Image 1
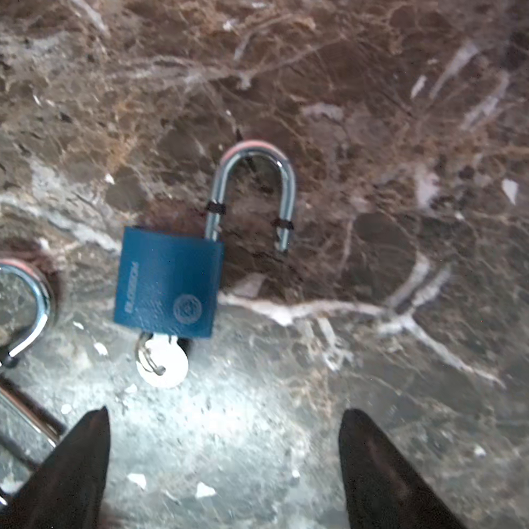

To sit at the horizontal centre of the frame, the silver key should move right.
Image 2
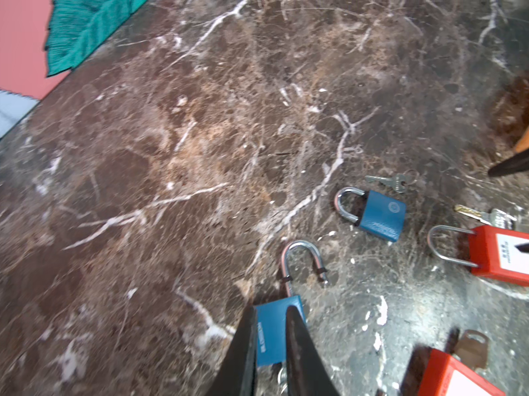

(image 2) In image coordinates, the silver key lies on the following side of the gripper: right.
